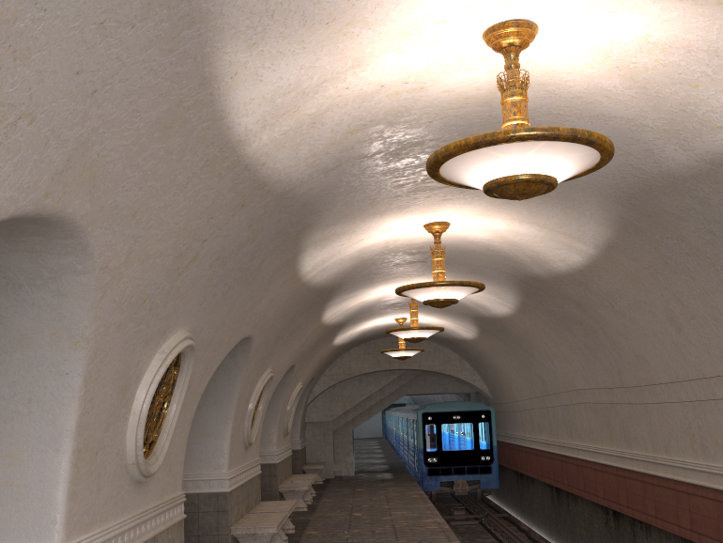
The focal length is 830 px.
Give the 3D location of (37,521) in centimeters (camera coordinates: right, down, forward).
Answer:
(-193, 149, 490)

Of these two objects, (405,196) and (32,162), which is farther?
(405,196)

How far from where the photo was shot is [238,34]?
369 centimetres

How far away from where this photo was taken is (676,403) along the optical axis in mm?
9751

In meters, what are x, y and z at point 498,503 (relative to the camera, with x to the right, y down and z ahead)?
(4.09, 6.93, 24.71)

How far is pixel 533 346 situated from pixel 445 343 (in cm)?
763

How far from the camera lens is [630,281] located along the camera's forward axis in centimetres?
897

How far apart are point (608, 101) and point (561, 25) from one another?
3.62 ft

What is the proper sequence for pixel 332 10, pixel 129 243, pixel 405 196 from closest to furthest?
pixel 332 10 < pixel 129 243 < pixel 405 196

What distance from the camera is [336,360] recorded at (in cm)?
2353

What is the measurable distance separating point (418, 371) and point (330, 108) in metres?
20.5

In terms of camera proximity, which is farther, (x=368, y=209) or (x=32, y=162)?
(x=368, y=209)

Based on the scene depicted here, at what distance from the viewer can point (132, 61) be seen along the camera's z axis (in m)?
3.29

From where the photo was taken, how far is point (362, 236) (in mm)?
9211

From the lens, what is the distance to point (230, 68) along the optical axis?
3919mm

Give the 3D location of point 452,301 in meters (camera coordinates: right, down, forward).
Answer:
(1.00, 0.33, 9.15)

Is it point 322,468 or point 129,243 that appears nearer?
point 129,243

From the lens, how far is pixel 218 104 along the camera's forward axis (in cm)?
416

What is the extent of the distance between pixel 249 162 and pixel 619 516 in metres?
9.98

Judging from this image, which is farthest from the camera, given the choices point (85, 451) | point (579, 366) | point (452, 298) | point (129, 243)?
point (579, 366)

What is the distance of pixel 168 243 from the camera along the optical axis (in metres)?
5.14

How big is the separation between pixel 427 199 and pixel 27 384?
452cm

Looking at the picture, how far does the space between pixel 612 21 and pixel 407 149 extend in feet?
7.47
